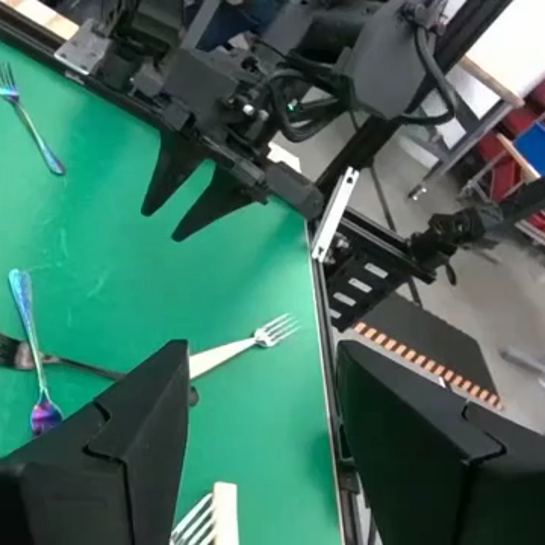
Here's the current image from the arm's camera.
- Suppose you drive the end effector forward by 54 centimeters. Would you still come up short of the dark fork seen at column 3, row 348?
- no
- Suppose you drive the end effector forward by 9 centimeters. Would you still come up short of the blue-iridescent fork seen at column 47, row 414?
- yes
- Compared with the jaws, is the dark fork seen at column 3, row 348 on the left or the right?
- left
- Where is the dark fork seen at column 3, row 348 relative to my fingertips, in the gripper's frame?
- left by 17.2 centimeters, down by 12.0 centimeters, forward by 22.9 centimeters
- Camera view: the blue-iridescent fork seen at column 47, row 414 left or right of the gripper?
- left
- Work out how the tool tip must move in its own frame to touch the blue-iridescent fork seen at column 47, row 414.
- left by 13.4 centimeters, down by 15.8 centimeters, forward by 20.1 centimeters
